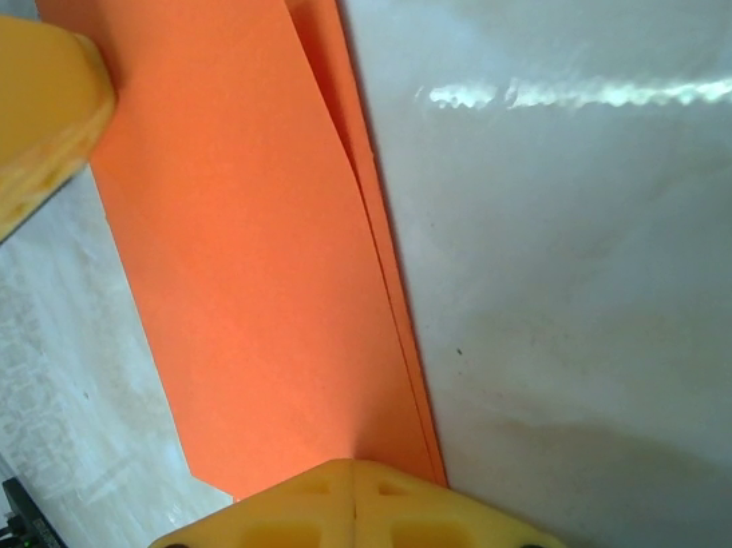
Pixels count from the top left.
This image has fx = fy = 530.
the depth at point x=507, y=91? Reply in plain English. Around 2.2 in.
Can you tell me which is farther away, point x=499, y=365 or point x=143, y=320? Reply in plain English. It's point x=143, y=320.
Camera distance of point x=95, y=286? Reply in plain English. About 6.1 in.
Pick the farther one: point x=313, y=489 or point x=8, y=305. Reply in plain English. Point x=8, y=305 is more distant.
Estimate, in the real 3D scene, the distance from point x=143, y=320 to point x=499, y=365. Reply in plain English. Around 4.1 in.
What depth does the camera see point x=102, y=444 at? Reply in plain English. The depth is 8.0 in.
